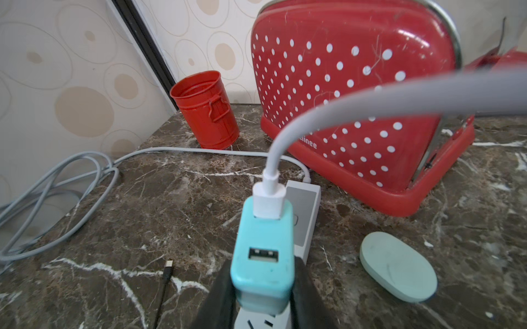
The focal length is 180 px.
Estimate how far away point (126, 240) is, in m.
0.28
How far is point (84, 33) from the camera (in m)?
0.40
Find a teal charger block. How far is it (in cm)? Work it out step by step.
Location: (263, 256)
Endpoints: (233, 253), (294, 258)
Size in the image = √((294 - 233)² + (258 - 253)²) = 61 px
True size ≈ 2.5 cm
Distance = focal length × true size / size in the image = 180 × 2.5 / 61 = 7.4 cm
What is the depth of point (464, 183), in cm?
22.4
